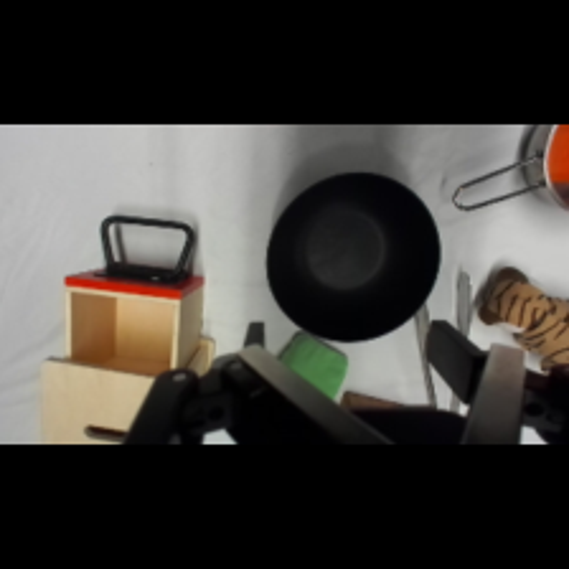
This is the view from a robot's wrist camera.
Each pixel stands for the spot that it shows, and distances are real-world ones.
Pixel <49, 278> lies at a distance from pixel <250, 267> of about 262 mm.
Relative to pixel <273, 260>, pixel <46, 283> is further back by 72 mm.
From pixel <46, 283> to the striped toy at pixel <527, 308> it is 590 mm.
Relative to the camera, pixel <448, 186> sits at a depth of 356 mm.
